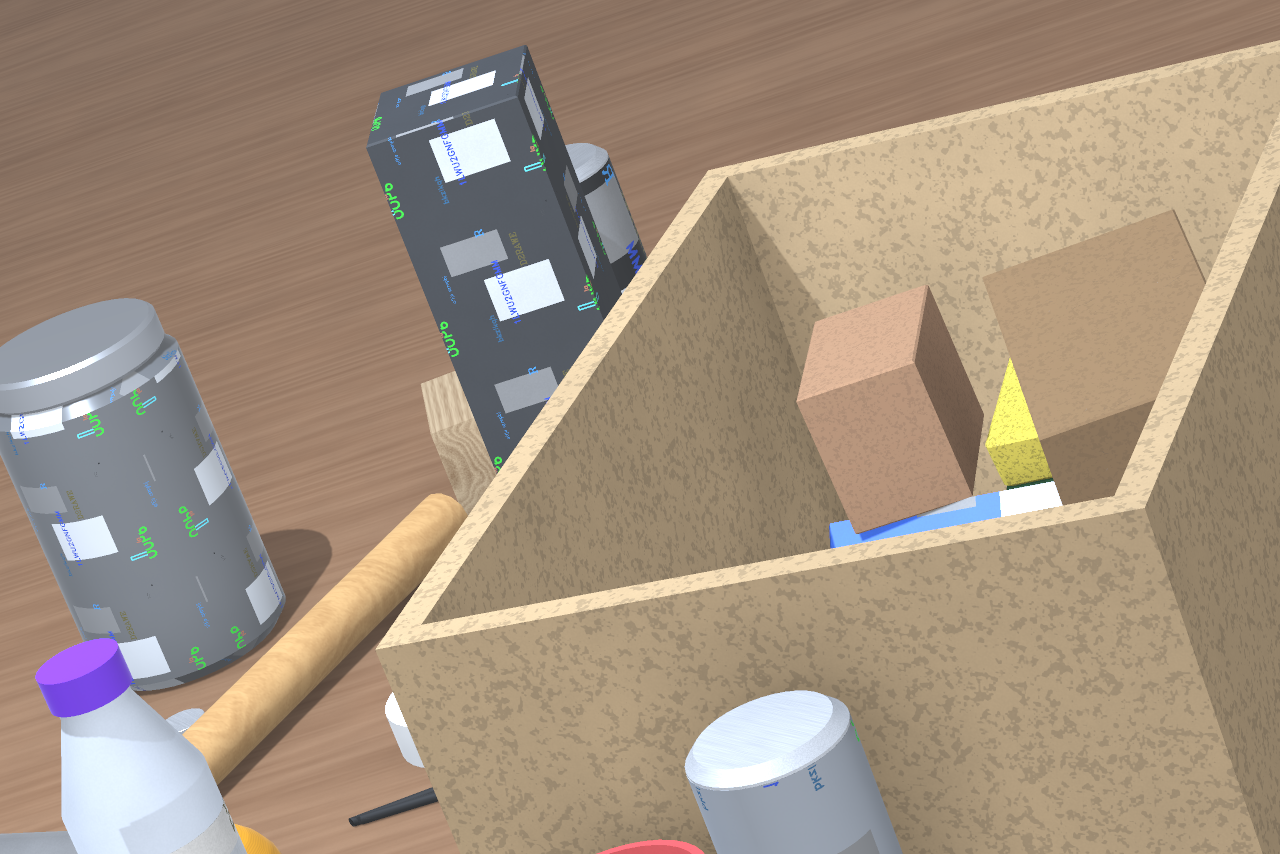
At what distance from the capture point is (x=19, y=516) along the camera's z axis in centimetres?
214.8

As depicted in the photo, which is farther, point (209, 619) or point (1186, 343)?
point (209, 619)

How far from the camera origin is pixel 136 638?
1.864 metres

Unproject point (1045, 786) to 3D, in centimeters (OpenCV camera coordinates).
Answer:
(12.4, 11.0, 133.3)

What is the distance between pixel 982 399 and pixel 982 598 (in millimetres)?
398

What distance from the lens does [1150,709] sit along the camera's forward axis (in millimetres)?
1309

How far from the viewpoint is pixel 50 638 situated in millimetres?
1982

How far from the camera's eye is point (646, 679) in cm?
135.9

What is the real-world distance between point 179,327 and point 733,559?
76.9cm

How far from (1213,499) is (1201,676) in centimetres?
6.8

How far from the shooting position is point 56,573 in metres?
1.875

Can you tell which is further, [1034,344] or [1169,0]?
[1169,0]

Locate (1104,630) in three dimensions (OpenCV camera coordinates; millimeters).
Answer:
(139, 61, 1301)

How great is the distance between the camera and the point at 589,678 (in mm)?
1365

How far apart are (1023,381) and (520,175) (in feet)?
0.992

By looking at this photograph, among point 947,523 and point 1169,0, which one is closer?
point 947,523

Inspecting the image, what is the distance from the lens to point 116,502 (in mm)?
1839
